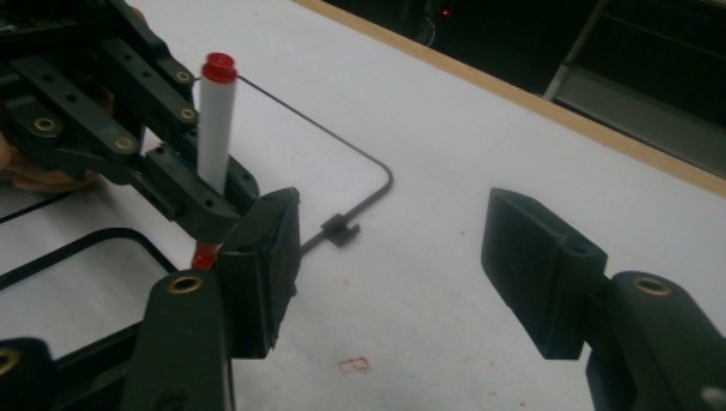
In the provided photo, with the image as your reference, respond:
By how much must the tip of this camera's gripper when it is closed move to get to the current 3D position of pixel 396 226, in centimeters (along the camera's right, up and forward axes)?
(1.3, -0.8, 13.2)

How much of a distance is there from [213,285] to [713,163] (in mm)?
1864

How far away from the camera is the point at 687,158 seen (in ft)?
4.61

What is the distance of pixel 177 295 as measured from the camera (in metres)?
0.06

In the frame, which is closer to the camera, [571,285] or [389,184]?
[571,285]

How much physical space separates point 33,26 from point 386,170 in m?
0.20

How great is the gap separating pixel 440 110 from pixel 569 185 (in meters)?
0.14

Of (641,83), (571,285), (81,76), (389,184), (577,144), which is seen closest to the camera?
(571,285)

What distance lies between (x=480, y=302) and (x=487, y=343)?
25 millimetres

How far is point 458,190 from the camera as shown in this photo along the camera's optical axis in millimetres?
283

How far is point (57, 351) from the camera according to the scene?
6.11 inches

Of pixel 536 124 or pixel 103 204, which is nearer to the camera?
pixel 103 204

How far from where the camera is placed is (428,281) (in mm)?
217

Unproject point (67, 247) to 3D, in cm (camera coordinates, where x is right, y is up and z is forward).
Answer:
(-15.0, -2.2, 18.8)

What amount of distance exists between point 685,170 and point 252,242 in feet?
1.61

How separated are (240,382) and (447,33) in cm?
202.3

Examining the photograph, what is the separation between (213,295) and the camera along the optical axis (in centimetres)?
6.4

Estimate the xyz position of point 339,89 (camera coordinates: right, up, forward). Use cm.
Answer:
(-2.2, 11.3, 36.6)

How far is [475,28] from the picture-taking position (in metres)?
1.75

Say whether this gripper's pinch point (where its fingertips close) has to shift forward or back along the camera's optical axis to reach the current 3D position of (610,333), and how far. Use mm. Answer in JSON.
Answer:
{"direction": "back", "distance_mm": 46}

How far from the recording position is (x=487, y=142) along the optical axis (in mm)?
342

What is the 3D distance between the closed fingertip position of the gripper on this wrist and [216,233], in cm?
7.0

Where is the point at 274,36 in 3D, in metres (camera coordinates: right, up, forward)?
(-0.102, 0.196, 0.431)

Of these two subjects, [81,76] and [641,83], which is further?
[641,83]

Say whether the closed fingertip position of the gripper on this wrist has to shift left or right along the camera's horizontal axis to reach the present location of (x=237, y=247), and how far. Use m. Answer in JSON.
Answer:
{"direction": "left", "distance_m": 0.033}

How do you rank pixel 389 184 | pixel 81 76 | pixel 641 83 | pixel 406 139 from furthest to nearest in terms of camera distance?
pixel 641 83 → pixel 406 139 → pixel 389 184 → pixel 81 76

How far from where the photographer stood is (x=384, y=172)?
0.922 feet
